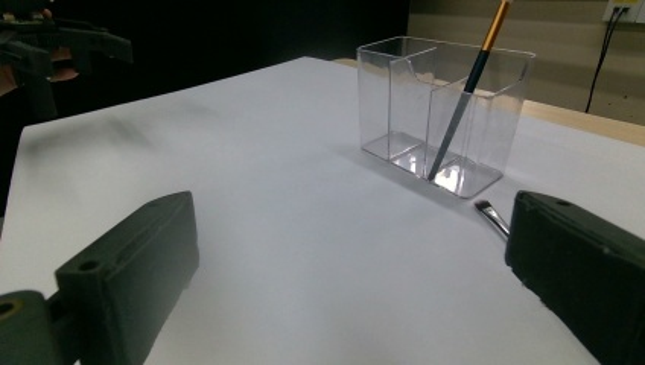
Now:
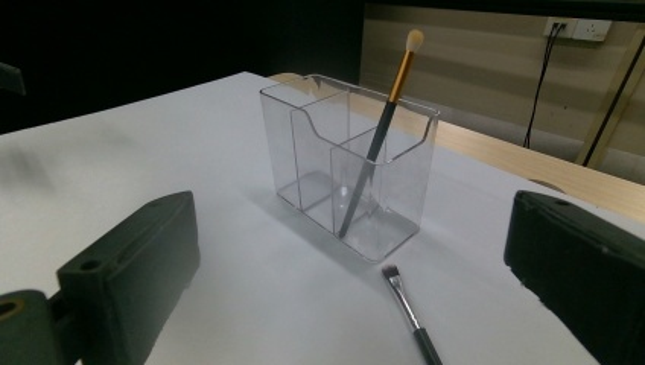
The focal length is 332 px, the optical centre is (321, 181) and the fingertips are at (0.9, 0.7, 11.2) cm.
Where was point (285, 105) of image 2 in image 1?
[384, 58]
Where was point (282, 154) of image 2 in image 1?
[374, 107]
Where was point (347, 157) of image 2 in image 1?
[449, 96]
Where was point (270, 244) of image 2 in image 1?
[361, 185]
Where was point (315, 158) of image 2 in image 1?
[411, 105]
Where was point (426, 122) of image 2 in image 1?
[522, 65]
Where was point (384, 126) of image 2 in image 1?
[477, 72]
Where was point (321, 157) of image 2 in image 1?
[419, 102]
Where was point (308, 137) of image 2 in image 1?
[407, 84]
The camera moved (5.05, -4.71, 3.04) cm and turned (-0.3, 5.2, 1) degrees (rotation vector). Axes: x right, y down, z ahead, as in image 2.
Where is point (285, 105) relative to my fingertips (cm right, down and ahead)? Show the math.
Match in image 1: (384, 58)
Lens distortion: small
Without the rotation = (384, 58) rotated by (0.3, -5.2, -1) degrees = (351, 57)
Disparity in x = 351 - 285 = 66 px
Pixels from centre = 351 - 321 = 30 px
Depth = (focal length * move right - pixels from centre * move ahead) / disparity = (332 * 5.05 - 30 * 3.04) / 66 = (1676.6 - 91.2) / 66 = 1585.4 / 66 = 24.0 cm
Right of the camera = (x - centre x) * depth / focal length = (285 - 321) * 24.0 / 332 = -2.6 cm
Down from the camera = (y - centre y) * depth / focal length = (105 - 181) * 24.0 / 332 = -5.5 cm
From the fingertips = (right, down, depth) - fingertips = (-2.6, -5.5, 24.0) - (0.9, 0.7, 11.2) = (-3.5, -6.2, 12.8) cm
Would closing now pinch that exact spot? no
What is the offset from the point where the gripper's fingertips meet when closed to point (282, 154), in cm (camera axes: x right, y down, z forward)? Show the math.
Match in image 1: (374, 107)
Lens distortion: small
Without the rotation = (374, 107) rotated by (0.3, -5.2, -1) degrees = (342, 105)
Disparity in x = 342 - 282 = 60 px
Pixels from centre = 342 - 321 = 21 px
Depth = (focal length * move right - pixels from centre * move ahead) / disparity = (332 * 5.05 - 21 * 3.04) / 60 = (1676.6 - 63.84) / 60 = 1612.76 / 60 = 26.9 cm
Right of the camera = (x - centre x) * depth / focal length = (282 - 321) * 26.9 / 332 = -3.2 cm
Down from the camera = (y - centre y) * depth / focal length = (154 - 181) * 26.9 / 332 = -2.2 cm
From the fingertips = (right, down, depth) - fingertips = (-3.2, -2.2, 26.9) - (0.9, 0.7, 11.2) = (-4.1, -2.9, 15.7) cm
Would closing now pinch that exact spot? no
